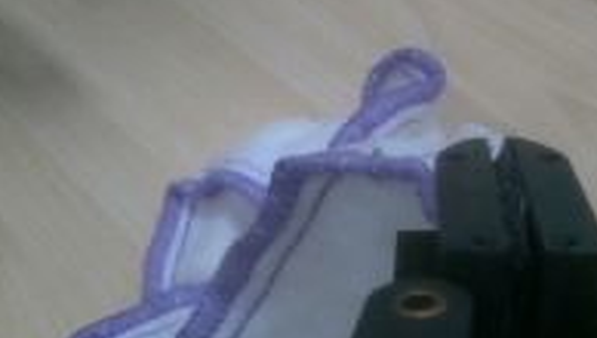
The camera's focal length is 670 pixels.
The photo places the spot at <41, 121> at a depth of 0.276 m.
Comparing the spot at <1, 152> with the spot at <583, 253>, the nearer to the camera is the spot at <583, 253>.
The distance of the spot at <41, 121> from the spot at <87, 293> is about 0.081 m.
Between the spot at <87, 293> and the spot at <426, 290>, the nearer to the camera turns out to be the spot at <426, 290>.
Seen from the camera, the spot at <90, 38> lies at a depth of 0.301 m.
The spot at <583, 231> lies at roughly 0.075 m from the camera.
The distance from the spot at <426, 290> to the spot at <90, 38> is 0.259 m.
